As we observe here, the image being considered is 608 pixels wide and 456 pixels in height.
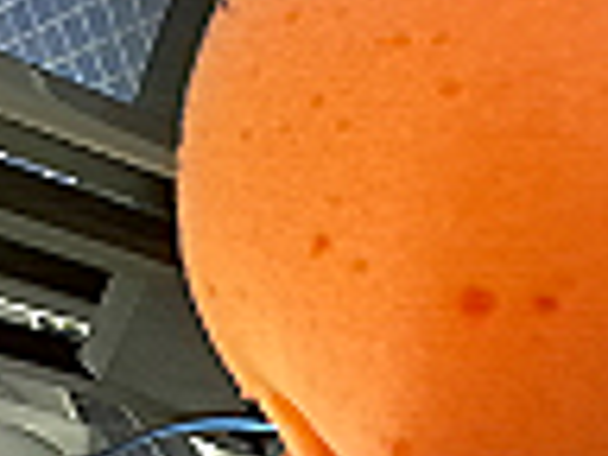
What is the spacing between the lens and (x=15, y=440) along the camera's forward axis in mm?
619

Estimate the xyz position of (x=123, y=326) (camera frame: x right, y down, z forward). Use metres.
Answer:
(-0.077, 0.042, 0.238)

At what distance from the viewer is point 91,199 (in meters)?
0.216

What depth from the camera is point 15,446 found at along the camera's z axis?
60.9cm

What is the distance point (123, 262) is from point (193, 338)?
54 millimetres

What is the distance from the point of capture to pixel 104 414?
1.059 meters

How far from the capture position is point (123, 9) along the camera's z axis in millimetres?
762

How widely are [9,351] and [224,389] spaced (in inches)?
3.93

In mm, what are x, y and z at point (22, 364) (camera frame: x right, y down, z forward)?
(-129, 62, 254)

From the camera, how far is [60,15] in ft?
2.726

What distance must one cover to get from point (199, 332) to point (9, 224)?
0.293 feet

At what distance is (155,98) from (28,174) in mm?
282

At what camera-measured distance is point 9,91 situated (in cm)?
22.2

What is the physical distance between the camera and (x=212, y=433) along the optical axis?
291mm
